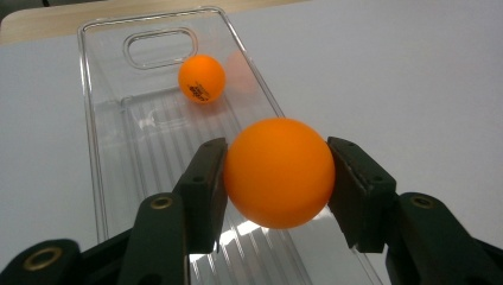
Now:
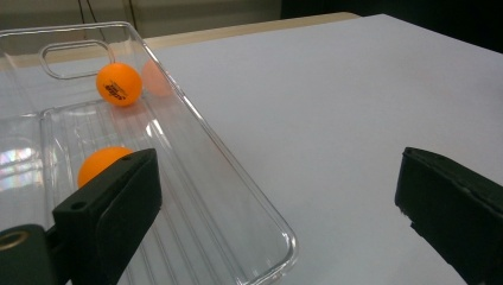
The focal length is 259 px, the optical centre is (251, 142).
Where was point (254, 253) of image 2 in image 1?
out of view
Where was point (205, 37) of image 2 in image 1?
out of view
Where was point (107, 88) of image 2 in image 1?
[191, 89]
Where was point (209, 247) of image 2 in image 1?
out of view
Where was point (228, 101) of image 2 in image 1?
[314, 103]
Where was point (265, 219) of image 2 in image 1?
[354, 272]
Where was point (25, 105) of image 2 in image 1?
[104, 89]
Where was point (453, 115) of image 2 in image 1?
out of view
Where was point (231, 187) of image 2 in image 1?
[320, 226]
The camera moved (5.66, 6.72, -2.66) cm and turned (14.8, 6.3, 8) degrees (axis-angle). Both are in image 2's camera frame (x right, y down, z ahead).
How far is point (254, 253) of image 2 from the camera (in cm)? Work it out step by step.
Same point in image 1: out of view, so can't triangulate
Depth by eye ≈ 16.1 cm
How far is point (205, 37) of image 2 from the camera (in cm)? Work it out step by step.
Same point in image 1: out of view, so can't triangulate
Depth by eye ≈ 45.9 cm
